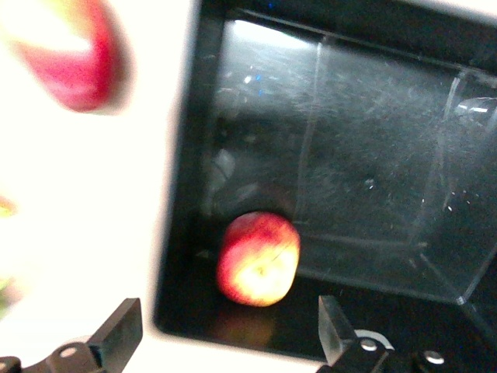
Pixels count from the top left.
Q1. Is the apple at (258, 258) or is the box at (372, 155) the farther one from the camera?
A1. the box

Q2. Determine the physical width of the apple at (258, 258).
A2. roughly 6.2 centimetres

